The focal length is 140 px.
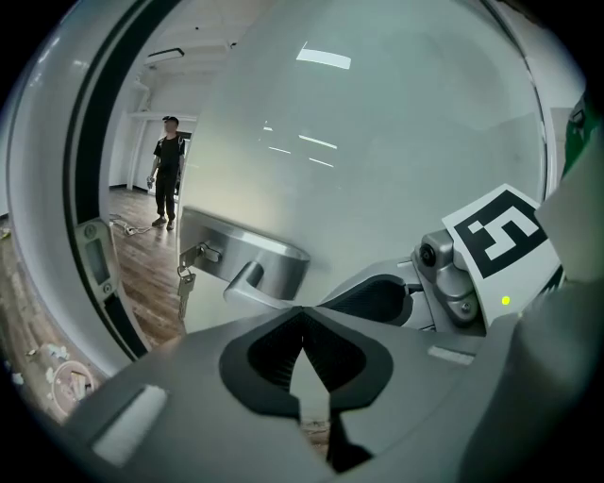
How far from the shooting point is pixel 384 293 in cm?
12.2

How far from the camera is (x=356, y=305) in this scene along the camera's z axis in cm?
12.8
